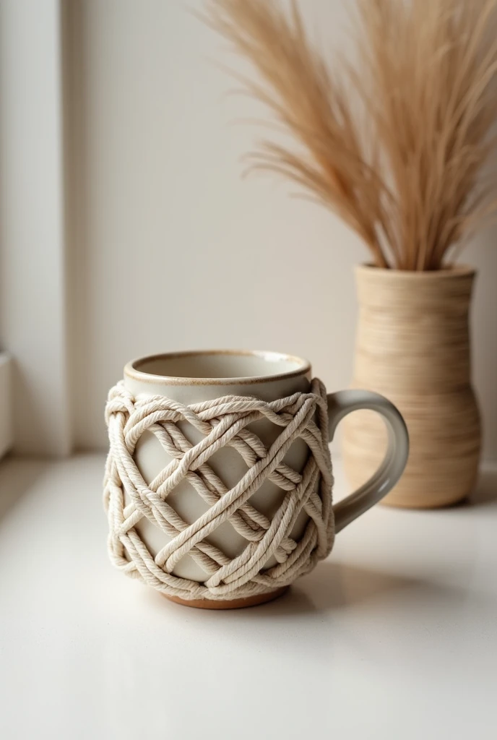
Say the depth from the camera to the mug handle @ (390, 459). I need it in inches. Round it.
24 inches
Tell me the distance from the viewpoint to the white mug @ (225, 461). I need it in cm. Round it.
53 centimeters
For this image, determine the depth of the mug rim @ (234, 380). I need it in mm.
537 millimeters
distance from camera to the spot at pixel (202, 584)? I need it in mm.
549 millimeters
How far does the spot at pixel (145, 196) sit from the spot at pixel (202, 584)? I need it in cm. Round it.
31 centimeters
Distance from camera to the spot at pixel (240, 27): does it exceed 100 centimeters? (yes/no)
no
